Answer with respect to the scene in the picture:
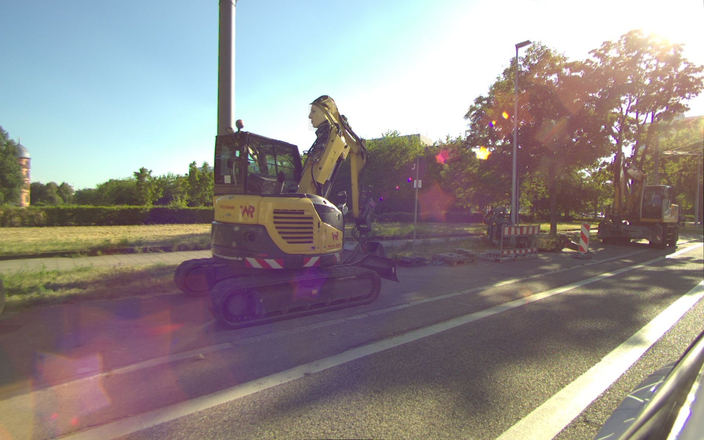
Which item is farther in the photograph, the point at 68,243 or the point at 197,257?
the point at 68,243

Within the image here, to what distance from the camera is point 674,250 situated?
17.6 m

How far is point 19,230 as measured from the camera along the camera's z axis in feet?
41.9

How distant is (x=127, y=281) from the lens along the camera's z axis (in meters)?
6.76

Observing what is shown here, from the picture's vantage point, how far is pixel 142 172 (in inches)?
2153

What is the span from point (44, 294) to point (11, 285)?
2.46 ft

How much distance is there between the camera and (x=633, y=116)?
110 ft

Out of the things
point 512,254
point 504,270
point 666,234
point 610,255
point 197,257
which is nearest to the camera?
point 197,257

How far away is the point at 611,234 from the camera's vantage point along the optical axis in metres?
19.8

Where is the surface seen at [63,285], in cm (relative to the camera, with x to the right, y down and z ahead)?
(-493, 117, 633)

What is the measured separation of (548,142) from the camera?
17833mm

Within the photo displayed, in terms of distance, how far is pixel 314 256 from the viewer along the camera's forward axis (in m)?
5.42

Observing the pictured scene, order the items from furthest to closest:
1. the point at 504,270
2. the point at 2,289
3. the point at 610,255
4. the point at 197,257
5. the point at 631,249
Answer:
the point at 631,249 > the point at 610,255 > the point at 504,270 > the point at 197,257 > the point at 2,289

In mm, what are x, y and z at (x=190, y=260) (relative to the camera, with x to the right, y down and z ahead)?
(-2739, 752, 6365)

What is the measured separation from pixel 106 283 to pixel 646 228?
23105 millimetres

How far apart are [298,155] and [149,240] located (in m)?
7.69

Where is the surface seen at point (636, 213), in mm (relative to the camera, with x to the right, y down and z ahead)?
(16450, -147, 20719)

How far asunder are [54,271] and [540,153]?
20.6 metres

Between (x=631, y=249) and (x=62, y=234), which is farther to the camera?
(x=631, y=249)

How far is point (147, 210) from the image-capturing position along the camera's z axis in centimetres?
1648

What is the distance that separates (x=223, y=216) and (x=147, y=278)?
2.70m

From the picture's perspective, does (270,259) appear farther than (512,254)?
No

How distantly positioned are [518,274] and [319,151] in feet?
20.4
